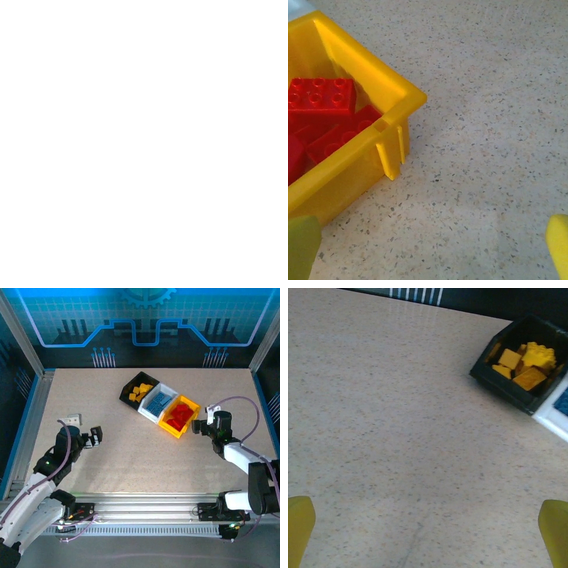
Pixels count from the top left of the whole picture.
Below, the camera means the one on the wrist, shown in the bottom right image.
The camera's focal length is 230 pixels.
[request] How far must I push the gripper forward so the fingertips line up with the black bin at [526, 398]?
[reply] ~26.5 centimetres
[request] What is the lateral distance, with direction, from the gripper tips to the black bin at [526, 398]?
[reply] right by 15.3 centimetres
